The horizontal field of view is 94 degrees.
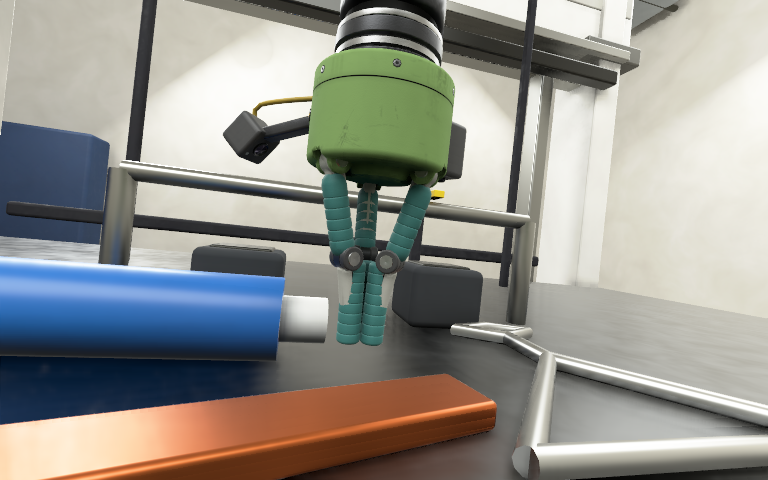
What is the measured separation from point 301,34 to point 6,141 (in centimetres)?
253.0

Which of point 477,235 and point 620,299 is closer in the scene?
point 620,299

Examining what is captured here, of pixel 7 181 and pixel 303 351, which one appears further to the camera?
pixel 7 181

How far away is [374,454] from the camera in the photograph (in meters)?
0.173

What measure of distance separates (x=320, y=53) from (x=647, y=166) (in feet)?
10.808

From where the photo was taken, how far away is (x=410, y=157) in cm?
17.7

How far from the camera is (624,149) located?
3558 millimetres

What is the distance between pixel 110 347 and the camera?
24.4 centimetres

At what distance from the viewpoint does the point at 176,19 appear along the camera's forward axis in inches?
127.63

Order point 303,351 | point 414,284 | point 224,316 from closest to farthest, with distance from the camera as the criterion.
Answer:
point 224,316 < point 303,351 < point 414,284

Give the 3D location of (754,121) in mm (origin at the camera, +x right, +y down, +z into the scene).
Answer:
(2640, -844, 2545)

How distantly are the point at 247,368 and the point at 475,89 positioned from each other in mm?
4236

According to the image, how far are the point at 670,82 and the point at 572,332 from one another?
379.7 centimetres

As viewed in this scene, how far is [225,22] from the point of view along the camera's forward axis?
3.339m

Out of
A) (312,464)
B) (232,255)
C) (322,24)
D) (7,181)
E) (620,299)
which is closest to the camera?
(312,464)

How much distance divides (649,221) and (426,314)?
3641 millimetres

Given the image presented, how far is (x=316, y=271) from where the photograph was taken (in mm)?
1028

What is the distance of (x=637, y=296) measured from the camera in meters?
1.340

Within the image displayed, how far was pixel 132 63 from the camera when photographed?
3167mm

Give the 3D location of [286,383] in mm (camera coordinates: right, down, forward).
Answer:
(-69, 101, 251)

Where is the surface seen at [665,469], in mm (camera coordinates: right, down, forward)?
(144, 117, 183)

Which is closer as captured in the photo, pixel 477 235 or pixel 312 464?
pixel 312 464

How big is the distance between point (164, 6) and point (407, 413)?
4.237 meters
